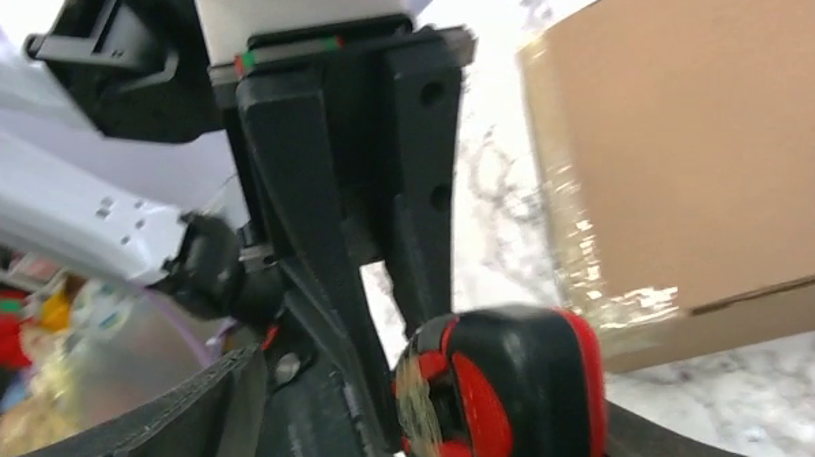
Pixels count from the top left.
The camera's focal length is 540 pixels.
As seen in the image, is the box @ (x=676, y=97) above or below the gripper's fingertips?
above
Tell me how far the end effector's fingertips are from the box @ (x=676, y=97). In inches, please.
10.9 inches
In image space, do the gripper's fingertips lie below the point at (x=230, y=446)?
no
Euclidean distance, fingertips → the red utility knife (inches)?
3.1 inches
